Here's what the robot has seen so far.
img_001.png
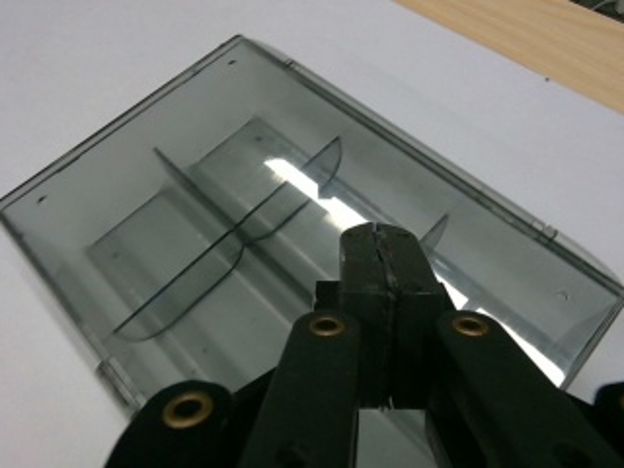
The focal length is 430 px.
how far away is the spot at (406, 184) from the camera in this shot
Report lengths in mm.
about 203 mm

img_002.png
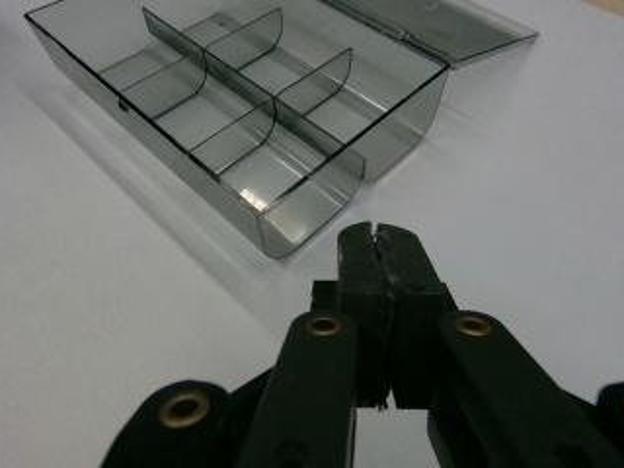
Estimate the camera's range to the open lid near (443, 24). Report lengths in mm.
about 291 mm

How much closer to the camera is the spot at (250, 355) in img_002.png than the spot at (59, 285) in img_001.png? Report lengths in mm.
28 mm

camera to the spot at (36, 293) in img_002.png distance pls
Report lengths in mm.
about 190 mm

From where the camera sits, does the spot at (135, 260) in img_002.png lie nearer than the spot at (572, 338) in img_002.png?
no

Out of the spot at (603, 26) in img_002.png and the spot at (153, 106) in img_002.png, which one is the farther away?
the spot at (603, 26) in img_002.png

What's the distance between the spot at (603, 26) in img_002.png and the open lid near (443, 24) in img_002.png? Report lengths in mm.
about 115 mm

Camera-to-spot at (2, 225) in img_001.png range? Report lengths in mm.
about 221 mm

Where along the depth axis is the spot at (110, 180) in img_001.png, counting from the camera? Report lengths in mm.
about 226 mm

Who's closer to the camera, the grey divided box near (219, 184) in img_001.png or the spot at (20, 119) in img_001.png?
the grey divided box near (219, 184) in img_001.png

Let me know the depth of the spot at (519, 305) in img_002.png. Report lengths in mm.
about 179 mm

